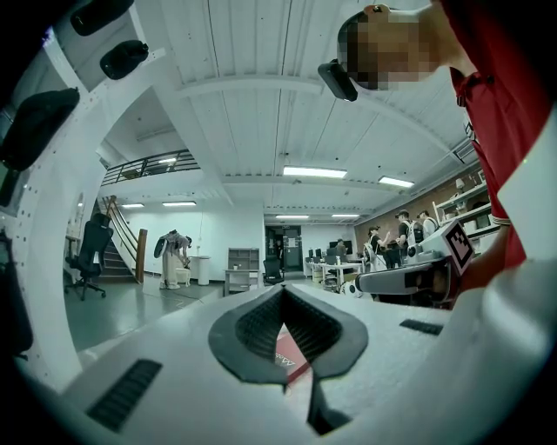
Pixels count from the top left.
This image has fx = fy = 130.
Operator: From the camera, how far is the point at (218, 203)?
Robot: 4.11 m
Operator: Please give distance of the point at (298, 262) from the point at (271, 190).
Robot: 3.18 m
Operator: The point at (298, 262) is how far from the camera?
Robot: 5.27 m
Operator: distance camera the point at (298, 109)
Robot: 1.53 m
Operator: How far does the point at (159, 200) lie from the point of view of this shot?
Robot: 3.64 m
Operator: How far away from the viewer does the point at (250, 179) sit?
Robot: 2.99 m
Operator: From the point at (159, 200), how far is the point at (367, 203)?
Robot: 7.92 m
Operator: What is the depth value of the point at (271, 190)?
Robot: 3.82 m
